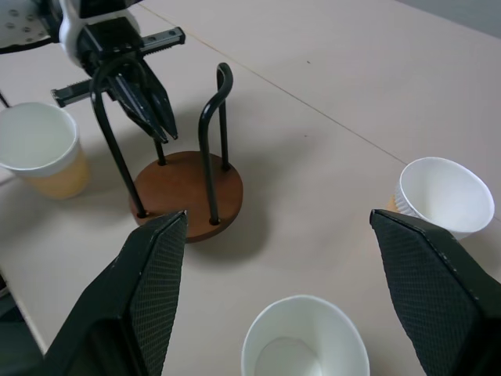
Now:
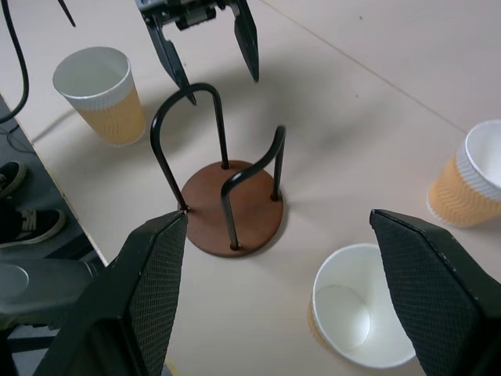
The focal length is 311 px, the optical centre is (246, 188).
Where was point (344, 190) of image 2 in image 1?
[292, 233]
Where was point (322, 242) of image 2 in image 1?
[271, 290]
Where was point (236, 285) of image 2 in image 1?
[177, 345]
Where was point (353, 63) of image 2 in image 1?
[299, 104]
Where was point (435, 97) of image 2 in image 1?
[379, 134]
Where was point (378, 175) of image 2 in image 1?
[326, 215]
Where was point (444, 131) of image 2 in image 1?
[388, 166]
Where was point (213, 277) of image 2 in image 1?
hidden
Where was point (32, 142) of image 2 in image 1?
out of view
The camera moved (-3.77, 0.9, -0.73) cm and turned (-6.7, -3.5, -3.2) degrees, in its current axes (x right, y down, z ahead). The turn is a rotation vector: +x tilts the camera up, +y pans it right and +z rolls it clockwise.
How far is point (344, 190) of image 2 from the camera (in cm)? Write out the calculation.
Same point in image 1: (292, 233)
Lens distortion: small
Corrected for the turn = (292, 233) rotated by (6.7, 3.5, 3.2) degrees = (309, 200)
Shift in x = 309 - 344 = -35 px
Pixels from centre = 309 - 246 = 63 px
Depth = (focal length · move right - pixels from centre · move ahead) / shift = (311 · (-3.77) - 63 · (-0.73)) / (-35) = (-1172.47 - (-45.99)) / (-35) = -1126.48 / (-35) = 32.2 cm
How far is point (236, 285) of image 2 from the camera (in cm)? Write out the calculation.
Same point in image 1: (177, 345)
Lens distortion: small
Corrected for the turn = (177, 345) rotated by (6.7, 3.5, 3.2) degrees = (192, 297)
Shift in x = 192 - 236 = -44 px
Pixels from centre = 192 - 246 = -54 px
Depth = (focal length · move right - pixels from centre · move ahead) / shift = (311 · (-3.77) - (-54) · (-0.73)) / (-44) = (-1172.47 - 39.42) / (-44) = -1211.89 / (-44) = 27.5 cm
